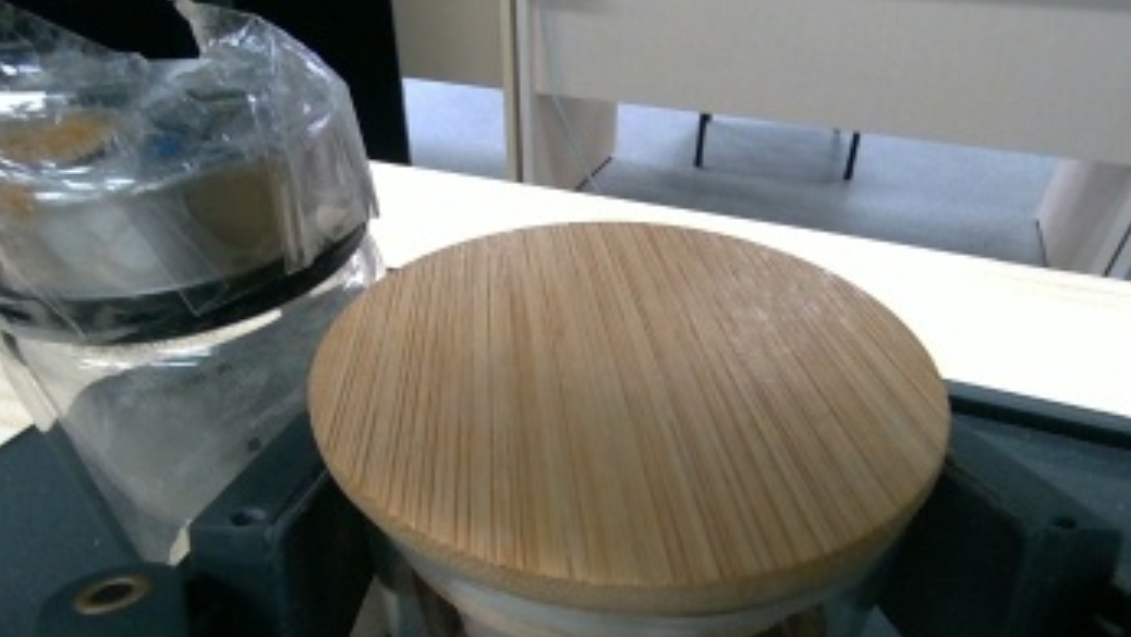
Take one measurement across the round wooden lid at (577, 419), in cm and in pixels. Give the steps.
True size: about 5.6 cm
Opposite edges: (315, 419), (946, 419)
Apparent size = 946 - 315 = 631 px
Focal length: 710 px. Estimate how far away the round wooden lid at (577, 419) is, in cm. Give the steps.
Depth = focal length * true size / apparent size = 710 * 5.6 / 631 = 6.3 cm
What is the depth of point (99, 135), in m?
0.080
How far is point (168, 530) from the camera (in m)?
0.116
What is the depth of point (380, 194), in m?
0.367
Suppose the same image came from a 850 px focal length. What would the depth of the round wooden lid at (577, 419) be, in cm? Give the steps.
Depth = focal length * true size / apparent size = 850 * 5.6 / 631 = 7.5 cm
